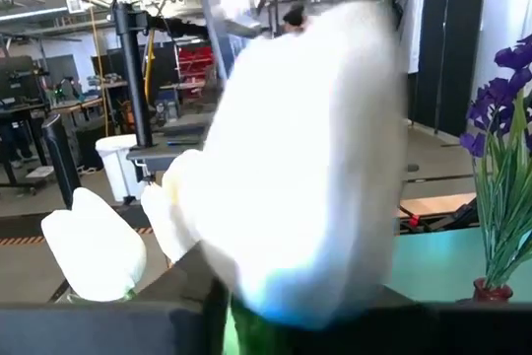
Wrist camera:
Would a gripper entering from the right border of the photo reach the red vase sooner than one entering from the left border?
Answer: yes
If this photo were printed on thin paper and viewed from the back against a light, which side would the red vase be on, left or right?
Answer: left
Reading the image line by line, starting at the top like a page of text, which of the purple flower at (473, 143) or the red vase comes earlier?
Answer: the purple flower
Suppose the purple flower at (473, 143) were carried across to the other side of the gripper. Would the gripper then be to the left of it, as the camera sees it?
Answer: no
